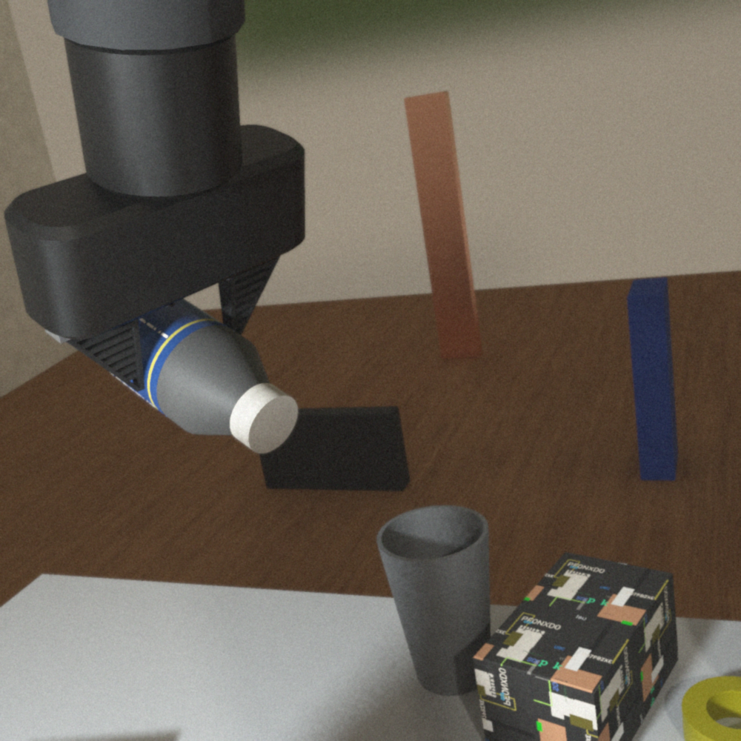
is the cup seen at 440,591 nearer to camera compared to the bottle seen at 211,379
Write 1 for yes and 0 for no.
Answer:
0
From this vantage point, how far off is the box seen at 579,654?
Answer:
Depth: 0.49 meters.
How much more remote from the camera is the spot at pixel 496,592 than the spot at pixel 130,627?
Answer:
Roughly 1.37 meters.
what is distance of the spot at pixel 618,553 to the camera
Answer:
Approximately 2.17 meters.
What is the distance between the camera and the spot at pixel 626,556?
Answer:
I'd estimate 2.15 meters.
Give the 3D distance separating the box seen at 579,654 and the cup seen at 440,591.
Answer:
Close to 0.09 meters.
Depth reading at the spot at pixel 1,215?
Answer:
Roughly 4.63 meters.
